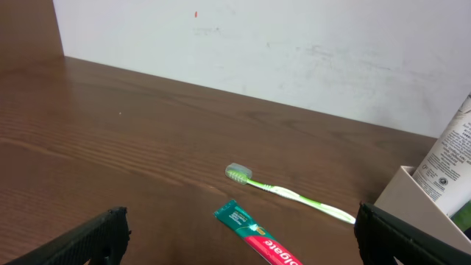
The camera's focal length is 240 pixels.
Q1. Looking at the image, does the white tube sit to the right of the end effector?
a: Yes b: No
A1. a

Q2. From the wrist camera view, how far is the green toothbrush from the fingertips?
a: 540mm b: 1116mm c: 126mm d: 261mm
A2. d

Q3. Still short of the white tube after the jaws advance 170mm straight ahead?
a: Yes b: No
A3. b

Q4. distance from fingertips to the toothpaste seen at (231,214)?
a: 206mm b: 59mm c: 110mm
A4. a

